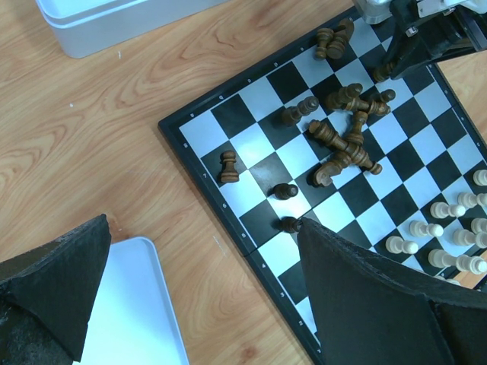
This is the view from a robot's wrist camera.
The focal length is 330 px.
The black-and-white checkered board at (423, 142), left of the hand or right of it?

Easy: right.

What distance separates the black-and-white checkered board from the camera, in millimetres?

The camera is 330 millimetres from the black-and-white checkered board.

